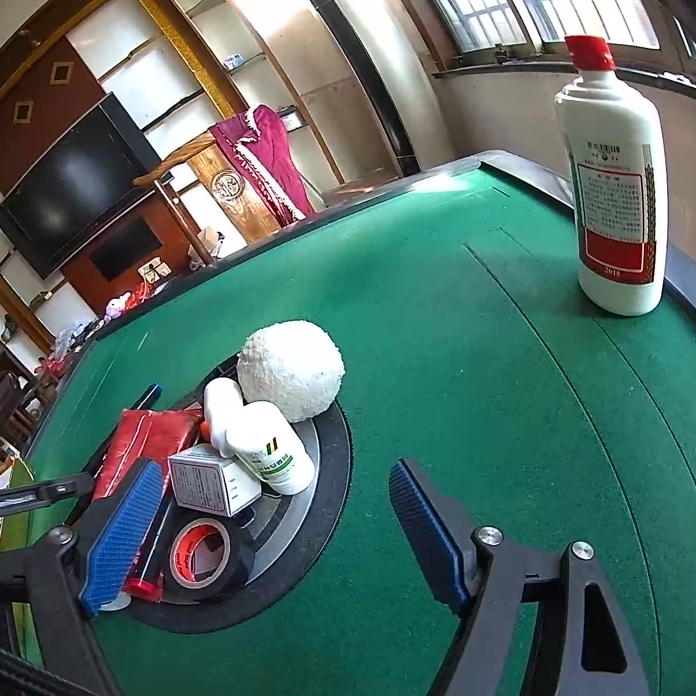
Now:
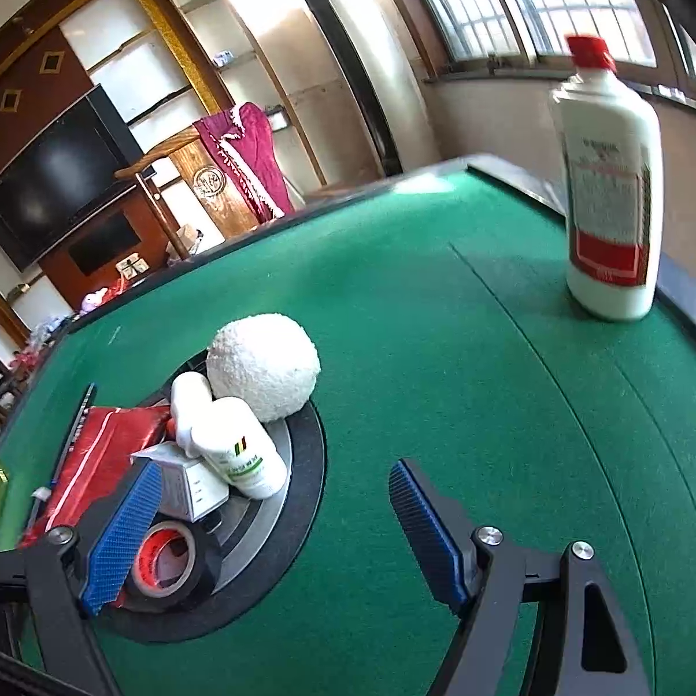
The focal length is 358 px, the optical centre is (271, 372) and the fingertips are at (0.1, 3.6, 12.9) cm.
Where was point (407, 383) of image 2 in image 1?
[427, 383]
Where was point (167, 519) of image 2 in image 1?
[204, 516]
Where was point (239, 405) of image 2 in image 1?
[269, 408]
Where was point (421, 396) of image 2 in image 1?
[440, 395]
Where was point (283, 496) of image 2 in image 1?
[311, 493]
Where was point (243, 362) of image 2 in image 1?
[272, 368]
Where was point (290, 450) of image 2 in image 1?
[317, 449]
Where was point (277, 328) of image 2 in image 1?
[303, 334]
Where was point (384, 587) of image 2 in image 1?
[401, 581]
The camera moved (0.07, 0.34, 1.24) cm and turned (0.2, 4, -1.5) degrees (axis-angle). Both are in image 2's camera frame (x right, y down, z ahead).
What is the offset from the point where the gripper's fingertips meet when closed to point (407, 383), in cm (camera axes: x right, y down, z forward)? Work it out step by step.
Match in image 1: (427, 383)
Lens distortion: small
Corrected for the turn = (427, 383) rotated by (-0.2, -4, 1.5) degrees = (398, 388)
Shift in x = 398 - 407 = -9 px, too small to triangulate
Estimated depth ≈ 20.8 cm
Right of the camera ≈ 8.4 cm
Down from the camera ≈ 0.7 cm
Offset = (right, down, depth) - fingertips = (8.4, 0.7, 20.8) - (0.1, 3.6, 12.9) = (8.3, -2.9, 7.9) cm
Between the fingers? no
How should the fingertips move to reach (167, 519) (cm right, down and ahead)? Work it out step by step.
Match in image 1: (204, 516)
Lens distortion: too large to triangulate
Estimated depth ≈ 18.3 cm
Right of the camera ≈ -5.8 cm
Down from the camera ≈ 8.3 cm
Offset = (right, down, depth) - fingertips = (-5.8, 8.3, 18.3) - (0.1, 3.6, 12.9) = (-5.9, 4.7, 5.4) cm
Between the fingers? no
